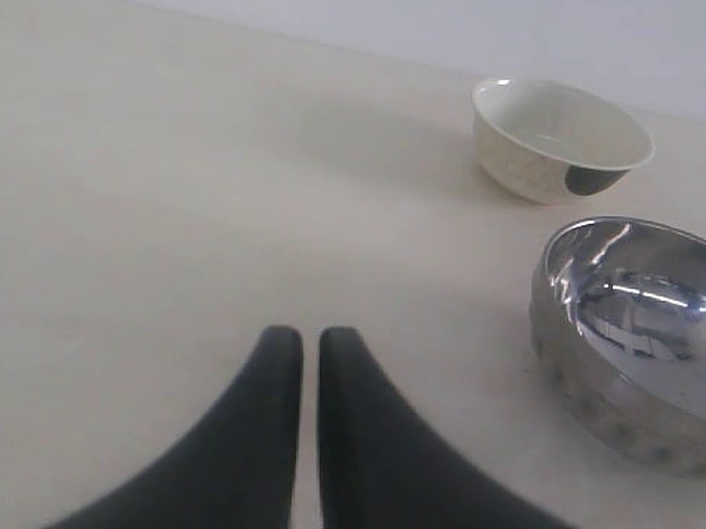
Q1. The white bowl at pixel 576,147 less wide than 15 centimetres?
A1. yep

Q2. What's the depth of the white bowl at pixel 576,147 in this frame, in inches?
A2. 21

